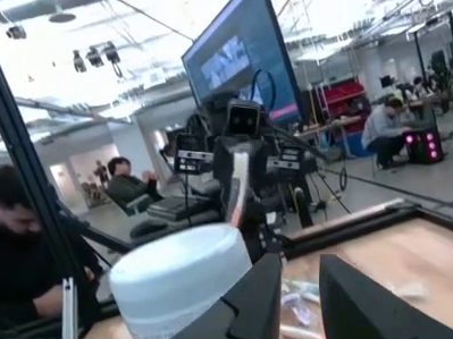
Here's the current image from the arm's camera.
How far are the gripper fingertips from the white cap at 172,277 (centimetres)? Something like 15.5 cm.
